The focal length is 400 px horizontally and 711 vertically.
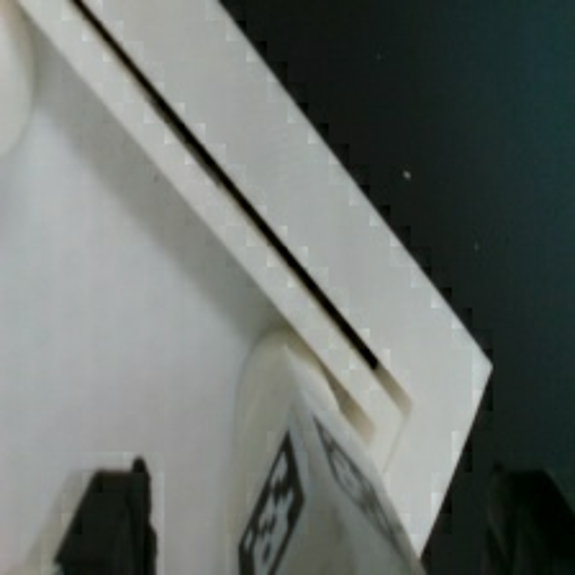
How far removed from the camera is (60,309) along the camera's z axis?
0.432 feet

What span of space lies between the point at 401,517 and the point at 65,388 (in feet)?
0.369

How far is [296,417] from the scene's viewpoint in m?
0.094

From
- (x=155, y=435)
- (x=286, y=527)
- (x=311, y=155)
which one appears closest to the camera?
(x=286, y=527)

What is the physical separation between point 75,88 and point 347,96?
0.290 feet

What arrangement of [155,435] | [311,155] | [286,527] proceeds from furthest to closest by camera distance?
[155,435], [311,155], [286,527]

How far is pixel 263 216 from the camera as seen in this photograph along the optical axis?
11.6 cm

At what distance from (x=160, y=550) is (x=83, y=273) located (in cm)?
6.0

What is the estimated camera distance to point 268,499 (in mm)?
91

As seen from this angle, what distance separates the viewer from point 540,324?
0.537 feet

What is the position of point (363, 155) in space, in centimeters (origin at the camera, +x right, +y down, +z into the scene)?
(2.6, -2.6, 14.6)

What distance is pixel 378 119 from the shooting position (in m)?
0.145

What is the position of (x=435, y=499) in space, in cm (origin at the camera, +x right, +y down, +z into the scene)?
(4.7, 4.0, 13.3)

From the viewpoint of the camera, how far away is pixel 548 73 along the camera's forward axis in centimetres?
15.4

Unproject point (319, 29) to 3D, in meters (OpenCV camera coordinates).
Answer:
(0.010, -0.049, 0.139)

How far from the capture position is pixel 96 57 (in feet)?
0.354

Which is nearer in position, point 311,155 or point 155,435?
point 311,155

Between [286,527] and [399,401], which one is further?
[399,401]

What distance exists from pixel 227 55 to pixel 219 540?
0.096 metres

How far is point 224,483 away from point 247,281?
1.67 inches

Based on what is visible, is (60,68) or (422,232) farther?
(422,232)

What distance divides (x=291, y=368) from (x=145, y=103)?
0.185ft

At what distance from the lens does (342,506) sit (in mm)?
74
